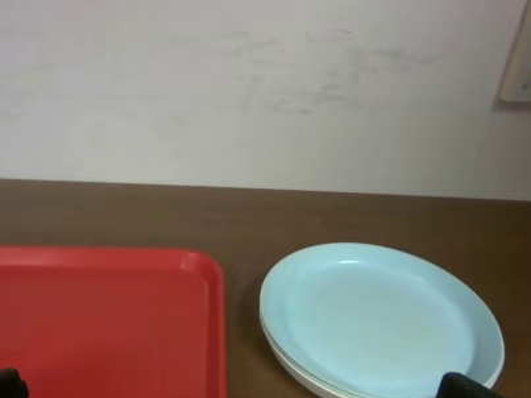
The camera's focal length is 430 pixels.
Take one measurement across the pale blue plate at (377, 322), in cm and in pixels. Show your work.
Real size ≈ 18.2 cm
Opposite edges: (261, 296), (504, 356)
Apparent size = √((504 - 261)² + (356 - 296)²) = 250 px
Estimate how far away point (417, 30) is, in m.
0.522
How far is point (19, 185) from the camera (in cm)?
61.3
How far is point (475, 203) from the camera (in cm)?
60.2
